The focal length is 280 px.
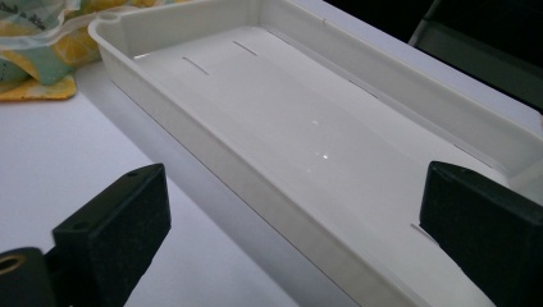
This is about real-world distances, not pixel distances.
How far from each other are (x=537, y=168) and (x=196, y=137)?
256 mm

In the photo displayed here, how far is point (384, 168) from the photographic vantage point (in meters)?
0.212

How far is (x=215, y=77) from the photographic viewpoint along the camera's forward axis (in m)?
0.245

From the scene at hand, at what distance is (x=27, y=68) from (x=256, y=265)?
7.52 inches

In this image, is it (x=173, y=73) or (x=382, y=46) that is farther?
(x=382, y=46)

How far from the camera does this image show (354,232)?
0.556 feet

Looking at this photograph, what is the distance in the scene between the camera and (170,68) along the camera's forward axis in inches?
9.45

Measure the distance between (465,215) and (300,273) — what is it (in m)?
0.095

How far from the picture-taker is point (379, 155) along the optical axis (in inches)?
8.70

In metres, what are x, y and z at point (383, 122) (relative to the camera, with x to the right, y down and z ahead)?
(0.102, -0.028, 0.253)

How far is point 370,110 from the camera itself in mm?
260

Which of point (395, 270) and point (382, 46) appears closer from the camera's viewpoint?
point (395, 270)

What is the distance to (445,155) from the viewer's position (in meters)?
0.238

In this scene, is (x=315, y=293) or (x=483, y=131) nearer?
(x=315, y=293)

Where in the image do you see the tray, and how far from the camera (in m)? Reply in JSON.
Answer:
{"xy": [194, 146], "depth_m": 0.175}

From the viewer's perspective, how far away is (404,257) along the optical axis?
0.165 meters

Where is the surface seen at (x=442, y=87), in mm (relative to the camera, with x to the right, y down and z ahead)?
(152, -58, 245)
